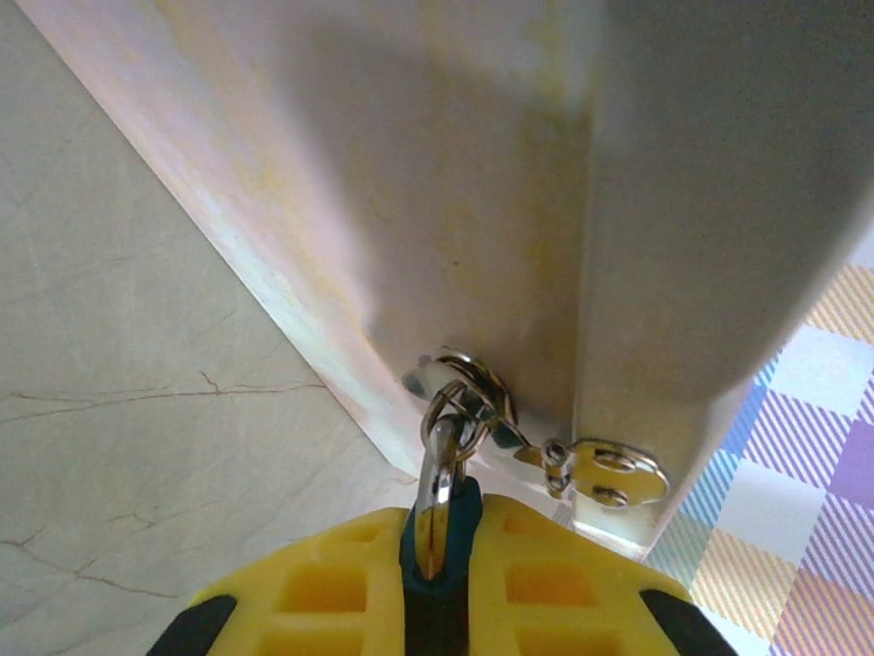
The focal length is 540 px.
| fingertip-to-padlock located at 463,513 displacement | right: 0.004m, up: 0.013m, back: 0.008m |
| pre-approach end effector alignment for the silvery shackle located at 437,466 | right: 0.000m, up: 0.021m |
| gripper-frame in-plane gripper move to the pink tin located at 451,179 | right: 0.001m, up: 0.062m |
